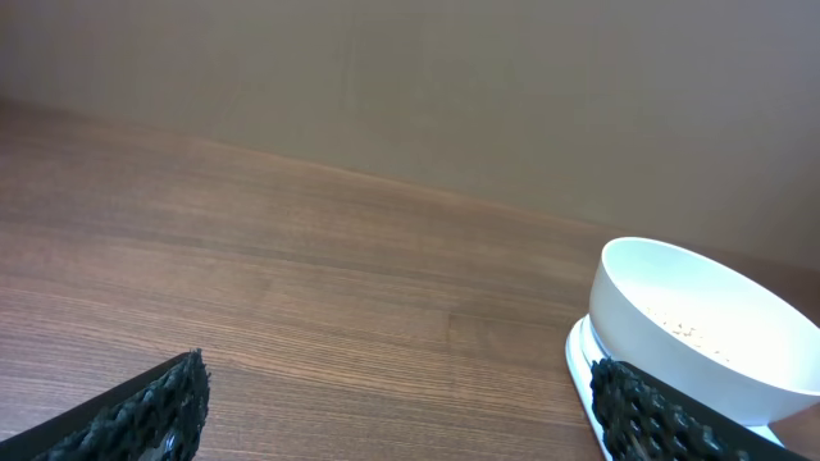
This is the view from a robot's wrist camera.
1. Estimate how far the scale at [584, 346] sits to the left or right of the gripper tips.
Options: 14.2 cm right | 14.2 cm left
14.2 cm right
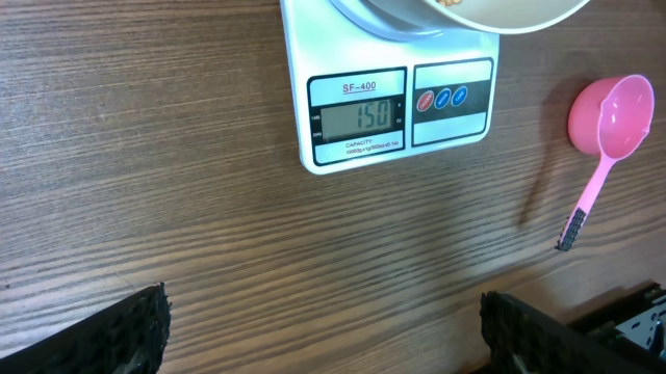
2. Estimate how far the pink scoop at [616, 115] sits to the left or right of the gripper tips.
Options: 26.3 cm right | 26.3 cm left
26.3 cm right
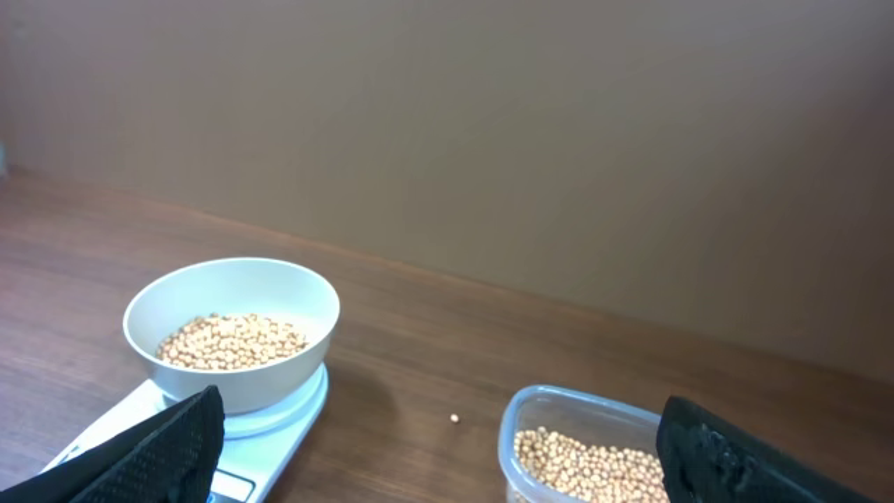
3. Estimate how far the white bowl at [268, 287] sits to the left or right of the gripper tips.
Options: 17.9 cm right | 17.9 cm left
17.9 cm left
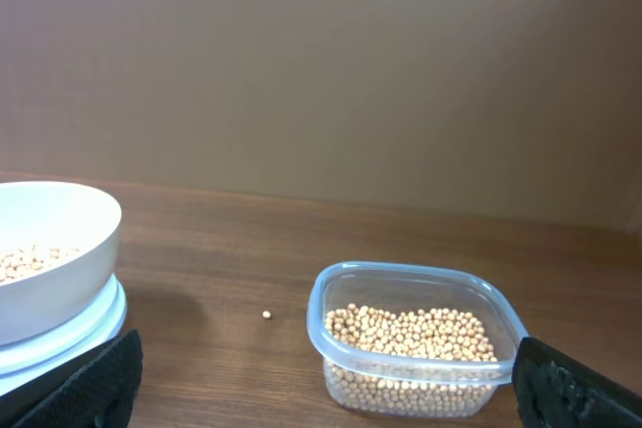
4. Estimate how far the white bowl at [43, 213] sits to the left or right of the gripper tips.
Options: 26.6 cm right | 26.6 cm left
26.6 cm left
